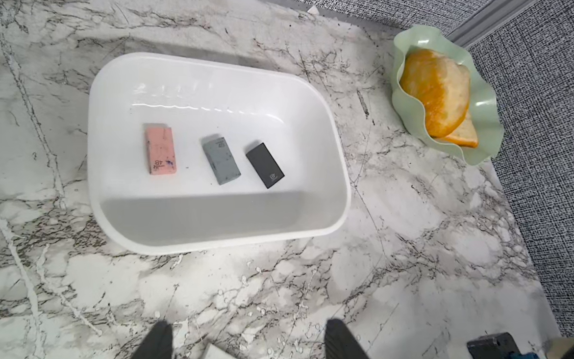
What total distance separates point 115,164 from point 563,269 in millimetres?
722

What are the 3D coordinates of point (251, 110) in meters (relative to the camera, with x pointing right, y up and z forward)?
(-0.042, 0.075, 0.372)

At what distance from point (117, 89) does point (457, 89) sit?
0.444 meters

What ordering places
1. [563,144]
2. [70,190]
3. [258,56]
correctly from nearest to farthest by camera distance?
[70,190] → [258,56] → [563,144]

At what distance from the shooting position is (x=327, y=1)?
531 mm

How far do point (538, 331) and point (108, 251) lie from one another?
1.984 ft

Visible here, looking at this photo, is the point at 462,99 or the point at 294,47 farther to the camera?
the point at 462,99

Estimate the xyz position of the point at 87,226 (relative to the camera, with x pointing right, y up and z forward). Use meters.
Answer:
(-0.166, -0.037, 0.258)

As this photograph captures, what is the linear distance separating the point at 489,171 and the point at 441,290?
0.258 metres

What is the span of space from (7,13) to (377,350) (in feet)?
1.593

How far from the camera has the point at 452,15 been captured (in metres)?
0.661

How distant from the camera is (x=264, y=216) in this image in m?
0.351

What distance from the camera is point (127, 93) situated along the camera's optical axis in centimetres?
28.5

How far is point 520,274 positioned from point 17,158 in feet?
2.231

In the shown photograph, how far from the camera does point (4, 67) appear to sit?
0.823ft

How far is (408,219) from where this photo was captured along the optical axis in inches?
18.60

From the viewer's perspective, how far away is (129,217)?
10.83 inches

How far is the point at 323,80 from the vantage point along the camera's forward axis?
46.6 cm

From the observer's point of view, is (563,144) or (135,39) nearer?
(135,39)

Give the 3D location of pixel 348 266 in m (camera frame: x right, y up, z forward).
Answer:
(0.066, -0.089, 0.395)

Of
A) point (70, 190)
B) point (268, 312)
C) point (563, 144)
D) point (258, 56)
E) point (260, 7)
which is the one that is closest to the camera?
point (70, 190)

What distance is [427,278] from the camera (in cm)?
45.9

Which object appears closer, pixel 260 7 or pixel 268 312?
pixel 268 312
